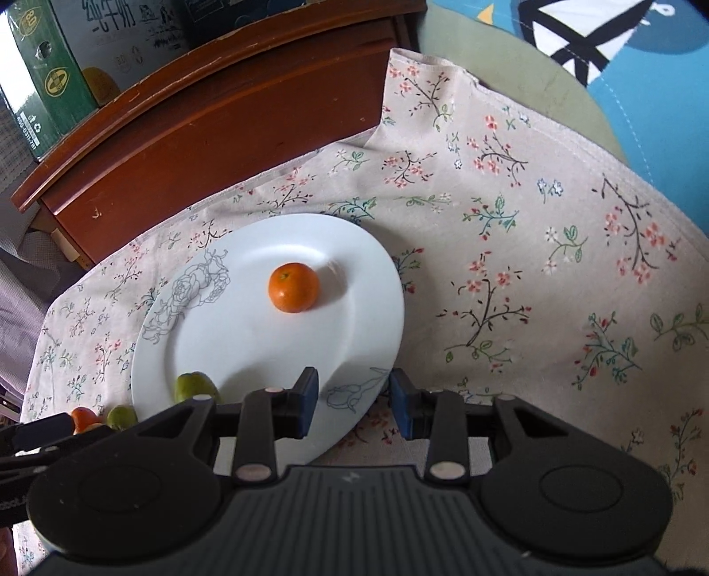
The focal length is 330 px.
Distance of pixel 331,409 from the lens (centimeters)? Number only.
16.2
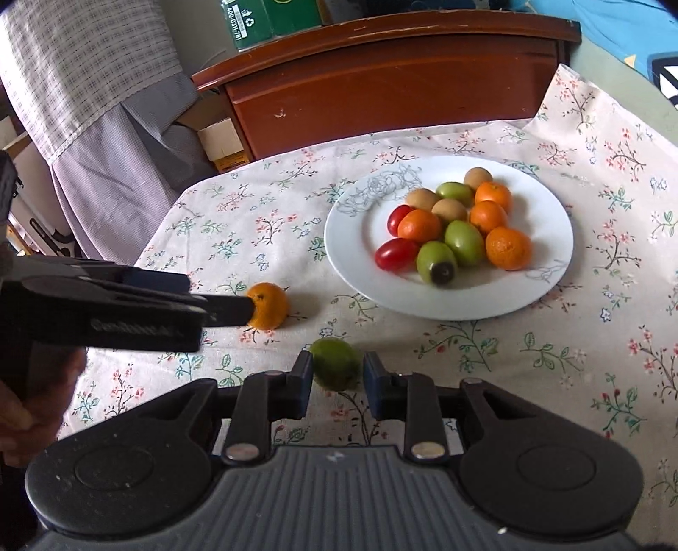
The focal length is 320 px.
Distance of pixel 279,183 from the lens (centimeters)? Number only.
37.6
